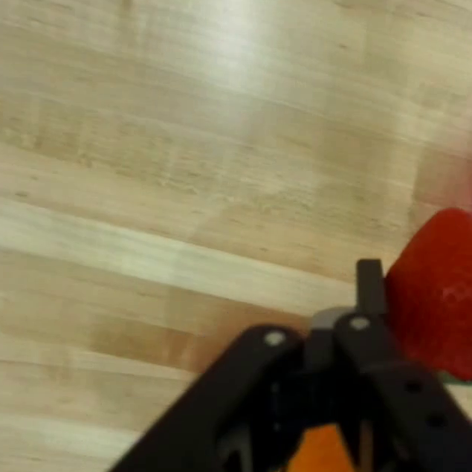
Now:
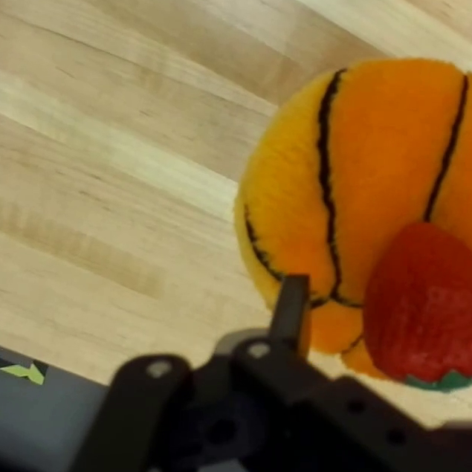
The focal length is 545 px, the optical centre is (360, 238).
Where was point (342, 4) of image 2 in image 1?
[215, 279]
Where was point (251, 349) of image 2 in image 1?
on the gripper
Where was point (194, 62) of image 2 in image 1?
[94, 352]
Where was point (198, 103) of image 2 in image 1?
[109, 382]
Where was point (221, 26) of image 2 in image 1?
[109, 319]
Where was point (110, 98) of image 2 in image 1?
[27, 395]
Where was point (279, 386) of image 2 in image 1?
on the gripper
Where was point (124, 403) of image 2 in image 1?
on the gripper
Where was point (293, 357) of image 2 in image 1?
on the gripper
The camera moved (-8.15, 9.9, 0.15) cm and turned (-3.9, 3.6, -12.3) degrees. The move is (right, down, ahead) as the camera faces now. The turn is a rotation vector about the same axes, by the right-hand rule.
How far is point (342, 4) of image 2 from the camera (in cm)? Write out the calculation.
Same point in image 1: (215, 279)
Lens distortion: small
With the camera's turn undone = (215, 279) rotated by (3.9, -3.6, 12.3) degrees = (176, 206)
Shift in y = 206 - 4 = 202 px
Pixels from centre = 206 - 238 = -32 px
Depth = (focal length * move down - pixels from centre * move ahead) / shift = (545 * 9.9 - (-32) * 0.15) / 202 = (5395.5 - (-4.8)) / 202 = 5400.3 / 202 = 26.7 cm
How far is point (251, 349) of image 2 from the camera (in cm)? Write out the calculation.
Same point in image 1: it moves with the camera, so can't triangulate
Depth by eye ~ 11.2 cm
